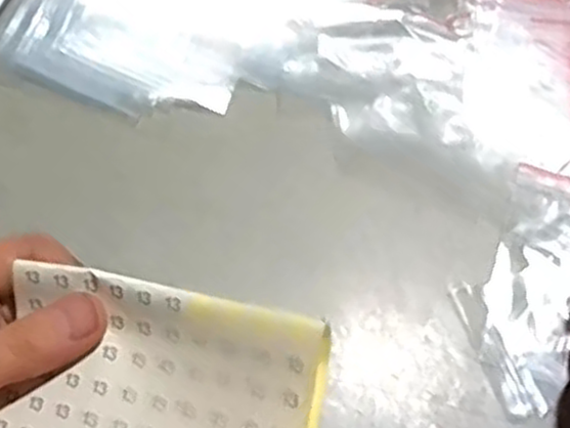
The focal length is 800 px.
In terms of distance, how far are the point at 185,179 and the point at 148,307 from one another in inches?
5.08

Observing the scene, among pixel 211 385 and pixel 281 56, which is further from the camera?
pixel 281 56

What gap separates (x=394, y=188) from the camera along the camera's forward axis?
414mm

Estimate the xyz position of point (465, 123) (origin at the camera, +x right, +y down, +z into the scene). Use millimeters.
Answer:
(92, -46, 430)

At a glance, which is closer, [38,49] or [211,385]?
[211,385]

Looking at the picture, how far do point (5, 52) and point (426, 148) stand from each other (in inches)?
8.86

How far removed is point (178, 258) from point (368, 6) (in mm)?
177

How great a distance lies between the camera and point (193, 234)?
39.4cm

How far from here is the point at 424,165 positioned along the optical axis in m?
0.420

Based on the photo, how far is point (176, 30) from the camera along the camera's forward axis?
0.425 m

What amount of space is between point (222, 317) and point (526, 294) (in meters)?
0.178

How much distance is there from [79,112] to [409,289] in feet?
0.624

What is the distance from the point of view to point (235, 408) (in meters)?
0.273

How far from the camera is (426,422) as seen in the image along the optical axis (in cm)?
36.0

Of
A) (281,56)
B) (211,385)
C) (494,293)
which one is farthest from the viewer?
(281,56)

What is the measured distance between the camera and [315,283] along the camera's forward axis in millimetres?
390

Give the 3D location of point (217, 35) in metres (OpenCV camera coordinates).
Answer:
(-0.036, -0.093, 0.429)

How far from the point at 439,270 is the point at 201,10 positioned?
7.22 inches

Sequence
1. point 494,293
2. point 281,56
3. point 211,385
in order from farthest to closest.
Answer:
point 281,56, point 494,293, point 211,385

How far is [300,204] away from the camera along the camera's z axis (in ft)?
1.333

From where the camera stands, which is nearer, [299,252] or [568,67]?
[299,252]

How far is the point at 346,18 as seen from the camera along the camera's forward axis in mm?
447

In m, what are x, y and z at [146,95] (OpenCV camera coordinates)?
(-0.072, -0.060, 0.415)
